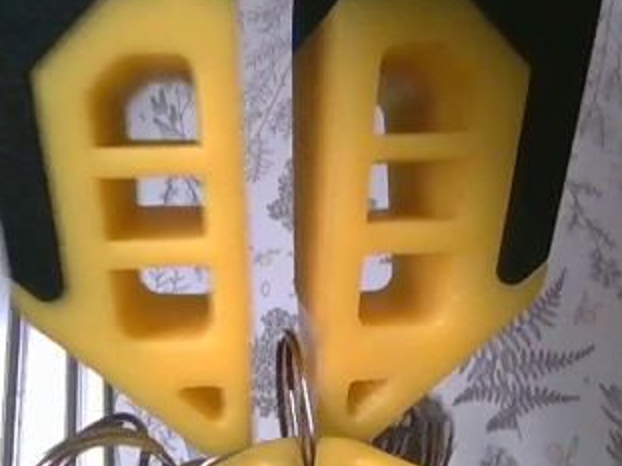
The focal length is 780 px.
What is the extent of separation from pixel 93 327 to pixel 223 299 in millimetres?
15

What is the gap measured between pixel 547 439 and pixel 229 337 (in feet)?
1.057

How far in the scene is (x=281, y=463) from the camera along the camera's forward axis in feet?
0.280

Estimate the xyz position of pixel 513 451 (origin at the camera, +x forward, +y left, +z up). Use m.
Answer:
(0.373, -0.094, -0.101)

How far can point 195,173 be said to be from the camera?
0.265ft

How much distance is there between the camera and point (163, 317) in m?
0.093

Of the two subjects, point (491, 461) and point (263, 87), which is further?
point (263, 87)

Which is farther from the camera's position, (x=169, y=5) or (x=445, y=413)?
(x=445, y=413)

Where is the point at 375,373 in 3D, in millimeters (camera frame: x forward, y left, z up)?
(95, -8, -17)

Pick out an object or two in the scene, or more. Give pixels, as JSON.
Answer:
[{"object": "keyring", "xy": [293, 379]}]

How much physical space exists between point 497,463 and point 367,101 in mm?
324

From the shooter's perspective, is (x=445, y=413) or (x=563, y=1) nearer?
(x=563, y=1)

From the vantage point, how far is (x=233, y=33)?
0.075m

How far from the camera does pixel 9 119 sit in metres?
0.076

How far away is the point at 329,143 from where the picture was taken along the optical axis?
0.083 m

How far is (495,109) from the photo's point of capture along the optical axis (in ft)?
0.270

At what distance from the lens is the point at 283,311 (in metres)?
0.403
